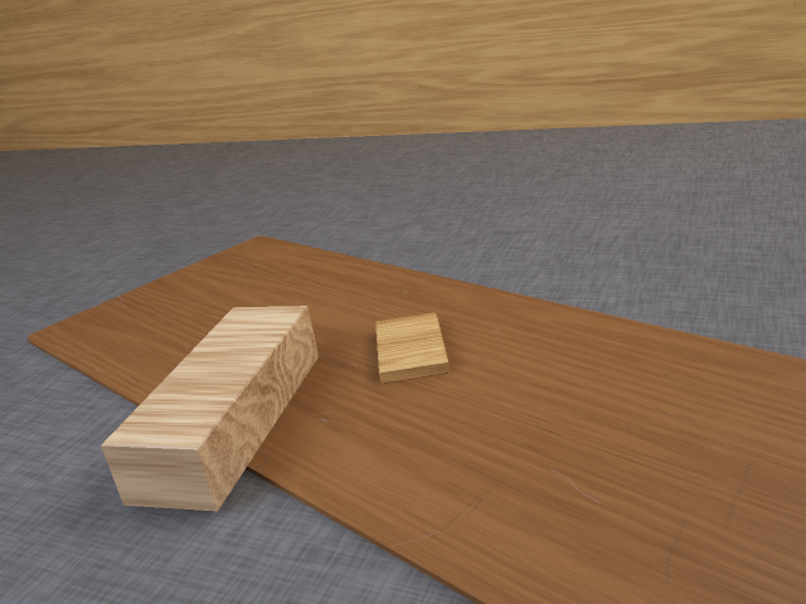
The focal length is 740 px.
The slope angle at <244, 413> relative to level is 90 degrees.
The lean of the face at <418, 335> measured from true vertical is 90 degrees.
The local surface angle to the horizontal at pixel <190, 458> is 90 degrees.
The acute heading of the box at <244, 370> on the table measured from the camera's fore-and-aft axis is 17 degrees.
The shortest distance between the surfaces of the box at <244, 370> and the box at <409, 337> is 3.5 centimeters.
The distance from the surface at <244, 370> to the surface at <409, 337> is 10.3 centimeters.
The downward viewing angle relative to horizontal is 25 degrees.
